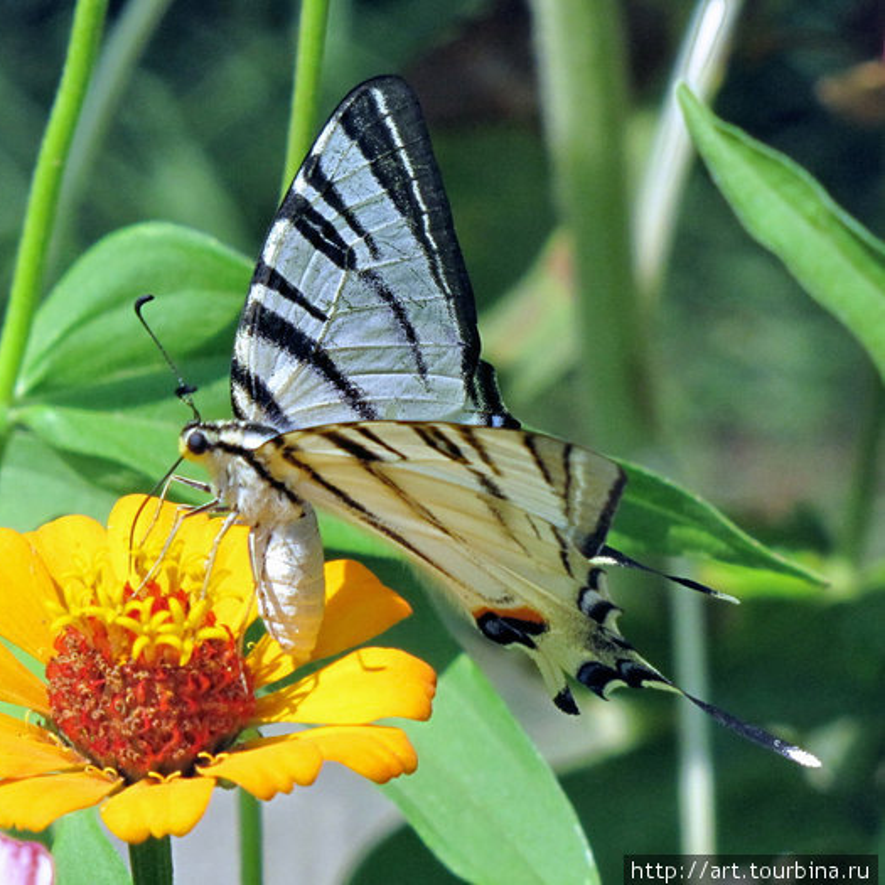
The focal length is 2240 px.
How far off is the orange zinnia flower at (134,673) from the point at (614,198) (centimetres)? Roughly 10.8 cm
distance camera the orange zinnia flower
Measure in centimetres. Roughly 21.7 cm
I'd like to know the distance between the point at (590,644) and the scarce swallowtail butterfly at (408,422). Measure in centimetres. Roughly 3.2 cm
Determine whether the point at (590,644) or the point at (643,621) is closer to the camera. The point at (590,644)
